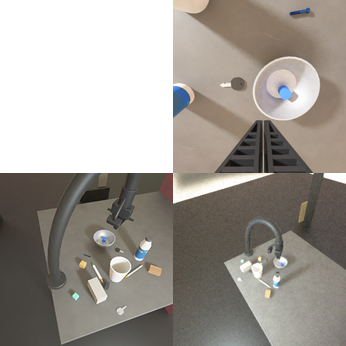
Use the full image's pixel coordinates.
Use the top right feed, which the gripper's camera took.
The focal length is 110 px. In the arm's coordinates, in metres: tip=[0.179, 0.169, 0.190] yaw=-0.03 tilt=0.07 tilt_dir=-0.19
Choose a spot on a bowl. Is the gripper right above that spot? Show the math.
Bowl: pixel (291, 78)
Where the gripper would land: (258, 85)
Gap right in the picture ≈ 0.069 m
Gap up in the picture ≈ 0.008 m
Picture right, in the arm's axes = (cos(yaw), sin(yaw)) = (cos(-0.03), sin(-0.03)) = (1.000, -0.030)
Picture up, in the arm's axes = (-sin(yaw), cos(yaw)) = (0.030, 1.000)
Move = gap right × picture right + gap up × picture up = 0.069 × (1.000, -0.030) + 0.008 × (0.030, 1.000) = (0.069, 0.006) m
New position = tip + move = (0.179, 0.169) + (0.069, 0.006) = (0.248, 0.175) m
Distance to move = √(0.069² + 0.006²) = 0.069 m
Lined up (within 0.02 m)? 0.069 ≥ 0.02, so no
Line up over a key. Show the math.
Key: pixel (235, 84)
Where the gripper would land: (258, 85)
Gap right in the picture ≈ -0.047 m
Gap up in the picture ≈ -0.002 m
Picture right, in the arm's axes = (cos(yaw), sin(yaw)) = (cos(-0.03), sin(-0.03)) = (1.000, -0.030)
Picture up, in the arm's axes = (-sin(yaw), cos(yaw)) = (0.030, 1.000)
Move = gap right × picture right + gap up × picture up = -0.047 × (1.000, -0.030) + (-0.002) × (0.030, 1.000) = (-0.047, -0.001) m
New position = tip + move = (0.179, 0.169) + (-0.047, -0.001) = (0.132, 0.168) m
Distance to move = √((-0.047)² + (-0.001)²) = 0.047 m
Lined up before moving (within 0.02 m)? 0.047 ≥ 0.02, so no
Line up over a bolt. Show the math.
Bolt: pixel (300, 12)
Where the gripper would land: (258, 85)
Gap right in the picture ≈ 0.074 m
Gap up in the picture ≈ 0.125 m
Picture right, in the arm's axes = (cos(yaw), sin(yaw)) = (cos(-0.03), sin(-0.03)) = (1.000, -0.030)
Picture up, in the arm's axes = (-sin(yaw), cos(yaw)) = (0.030, 1.000)
Move = gap right × picture right + gap up × picture up = 0.074 × (1.000, -0.030) + 0.125 × (0.030, 1.000) = (0.078, 0.123) m
New position = tip + move = (0.179, 0.169) + (0.078, 0.123) = (0.257, 0.292) m
Distance to move = √(0.078² + 0.123²) = 0.146 m
Lined up before moving (within 0.02 m)? 0.146 ≥ 0.02, so no
